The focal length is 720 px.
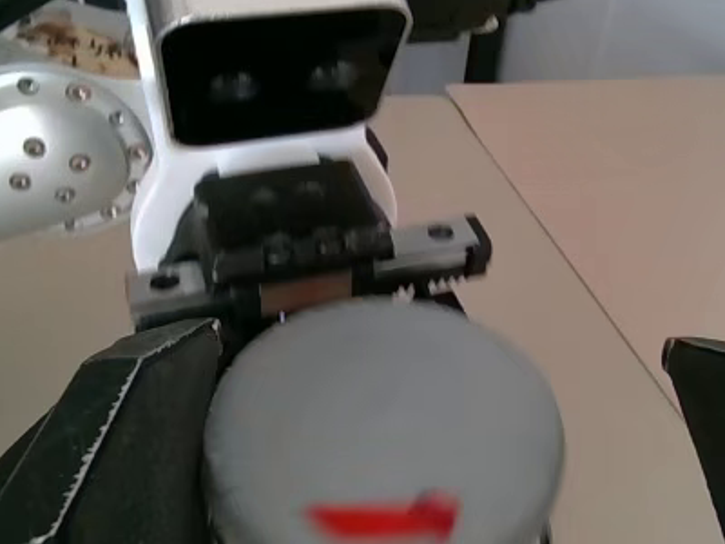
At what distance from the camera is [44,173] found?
8.12 inches

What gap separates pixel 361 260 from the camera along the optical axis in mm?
140

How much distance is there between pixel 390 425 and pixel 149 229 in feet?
0.27

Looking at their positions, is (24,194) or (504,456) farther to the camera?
(24,194)

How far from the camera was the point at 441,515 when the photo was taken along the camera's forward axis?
88mm

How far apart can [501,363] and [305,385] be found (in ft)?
0.10

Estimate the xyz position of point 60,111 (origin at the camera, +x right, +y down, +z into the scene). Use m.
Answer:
(-0.083, -0.044, 0.201)

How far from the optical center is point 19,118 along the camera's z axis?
0.649ft

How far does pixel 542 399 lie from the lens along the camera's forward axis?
10.3 centimetres

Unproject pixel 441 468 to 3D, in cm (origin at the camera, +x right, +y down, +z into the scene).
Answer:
(1.0, 2.6, 9.3)

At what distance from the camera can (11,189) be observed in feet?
0.68

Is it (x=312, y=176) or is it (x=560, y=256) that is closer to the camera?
(x=312, y=176)

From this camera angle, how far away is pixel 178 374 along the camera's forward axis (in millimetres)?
86

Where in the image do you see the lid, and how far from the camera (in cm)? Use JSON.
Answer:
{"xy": [383, 427], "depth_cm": 9.9}

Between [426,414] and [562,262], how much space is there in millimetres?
396

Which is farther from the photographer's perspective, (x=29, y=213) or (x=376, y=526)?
(x=29, y=213)

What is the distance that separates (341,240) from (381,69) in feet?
0.11

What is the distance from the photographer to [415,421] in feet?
0.33
